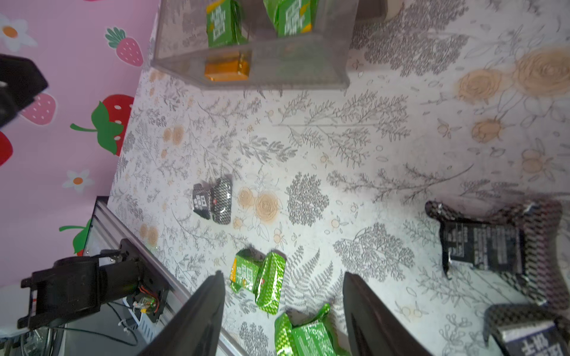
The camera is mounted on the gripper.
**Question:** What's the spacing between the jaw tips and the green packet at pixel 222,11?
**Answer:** 24.1 cm.

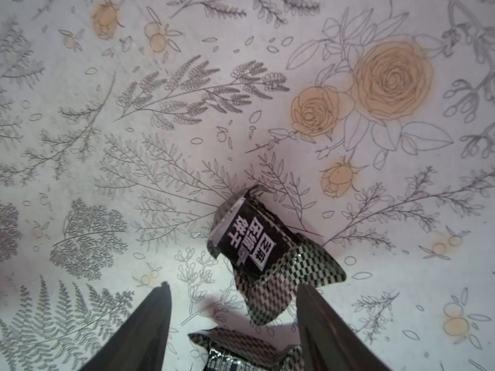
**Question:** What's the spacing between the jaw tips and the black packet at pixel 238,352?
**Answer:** 5.7 cm.

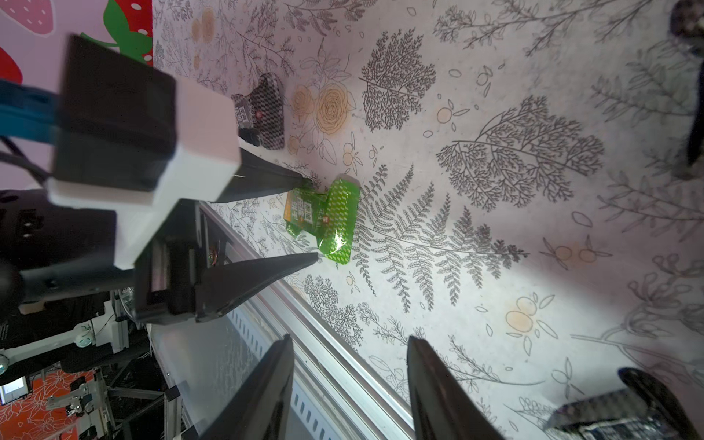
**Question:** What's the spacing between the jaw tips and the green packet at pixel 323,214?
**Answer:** 12.9 cm.

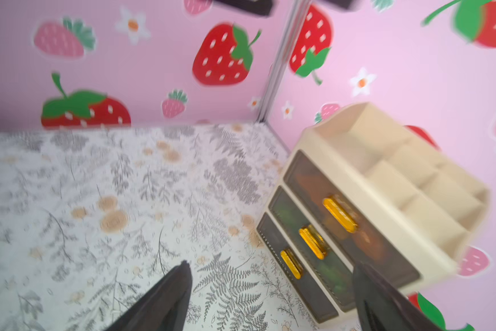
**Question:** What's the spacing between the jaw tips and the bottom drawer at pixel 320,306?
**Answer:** 29.5 cm.

